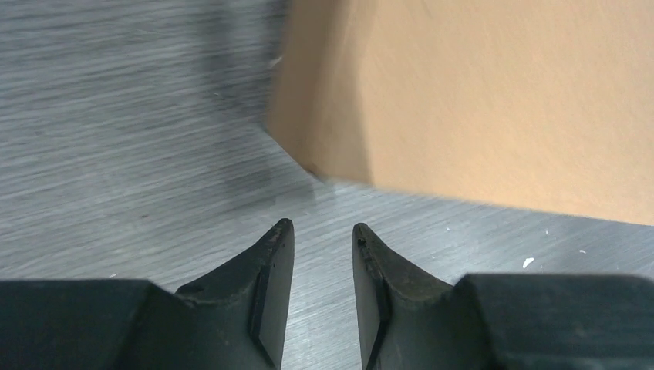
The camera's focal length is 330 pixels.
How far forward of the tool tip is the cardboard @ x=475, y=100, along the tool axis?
About 0.005 meters along the axis.
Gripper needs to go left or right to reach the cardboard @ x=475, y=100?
Right!
